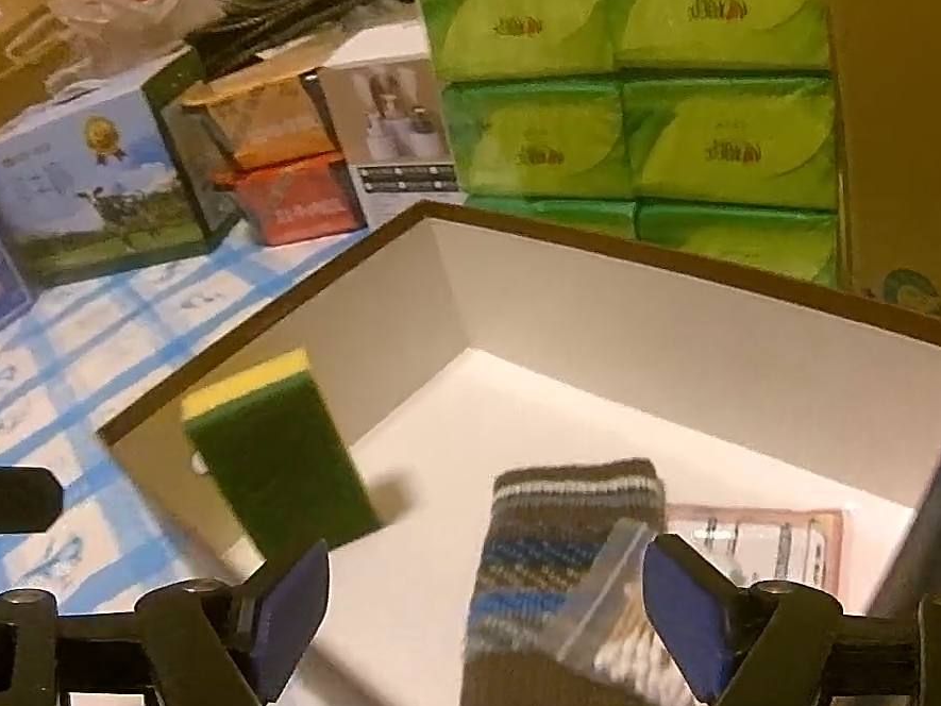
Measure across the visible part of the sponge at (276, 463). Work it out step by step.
Actual span ≈ 6.7 cm
Endpoints: (219, 488), (339, 436)
Span in pixels = √((339 - 219)² + (488 - 436)²) = 131 px
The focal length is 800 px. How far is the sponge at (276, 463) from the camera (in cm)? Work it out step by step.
Distance = focal length × actual span / span in pixels = 800 × 6.7 / 131 = 40.9 cm
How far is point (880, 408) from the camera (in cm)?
32.8
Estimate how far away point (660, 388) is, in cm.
43.2
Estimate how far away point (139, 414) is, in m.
0.385
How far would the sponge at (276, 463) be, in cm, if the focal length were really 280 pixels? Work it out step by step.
Distance = focal length × actual span / span in pixels = 280 × 6.7 / 131 = 14.3 cm
